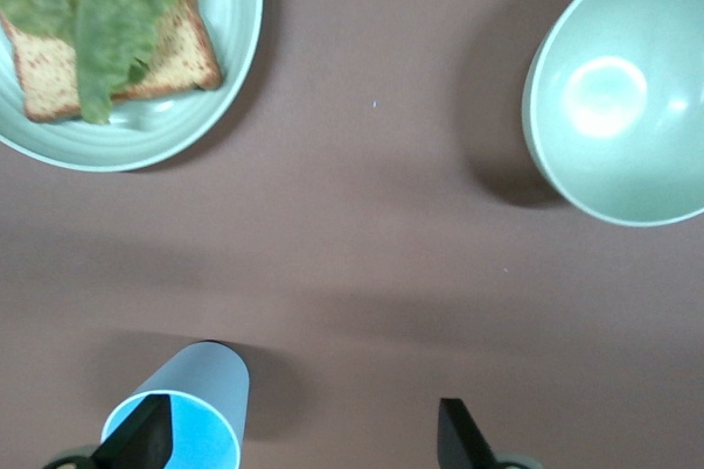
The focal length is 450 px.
In this picture, the pale green bowl at (614, 95) is positioned, with respect to the cup at (204, 379), to the right.
Vertical direction in the photo, the pale green bowl at (614, 95) to the cup at (204, 379): down.
